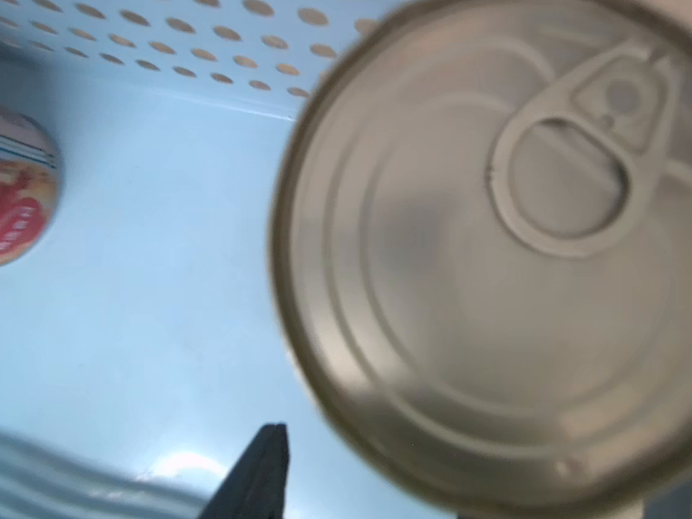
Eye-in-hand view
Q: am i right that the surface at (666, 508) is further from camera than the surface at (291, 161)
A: Yes.
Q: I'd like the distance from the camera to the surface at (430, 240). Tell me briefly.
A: Somewhere near 2.4 in.
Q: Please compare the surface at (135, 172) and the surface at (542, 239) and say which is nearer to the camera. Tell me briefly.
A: The surface at (542, 239).
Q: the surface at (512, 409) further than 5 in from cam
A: No.
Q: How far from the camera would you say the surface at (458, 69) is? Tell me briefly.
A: About 2.4 in from the camera.
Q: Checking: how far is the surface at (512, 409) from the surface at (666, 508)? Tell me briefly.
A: Estimated: 2.2 in.
